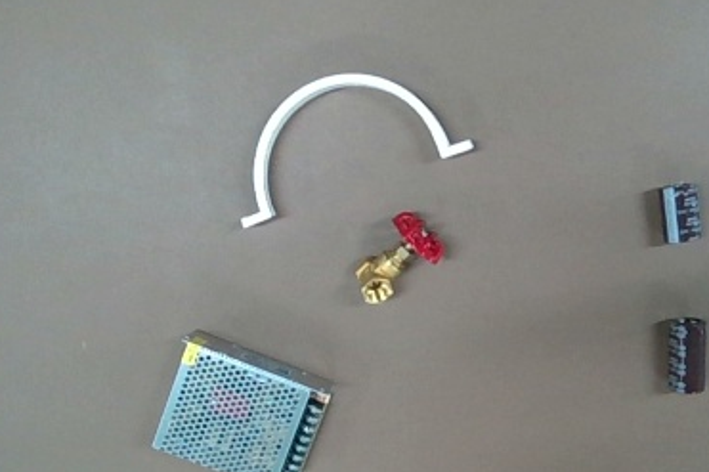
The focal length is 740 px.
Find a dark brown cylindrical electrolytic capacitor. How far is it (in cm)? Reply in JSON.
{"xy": [688, 331], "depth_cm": 62.2}
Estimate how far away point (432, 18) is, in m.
0.60
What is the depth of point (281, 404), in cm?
62.4
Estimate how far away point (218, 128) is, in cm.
61.7
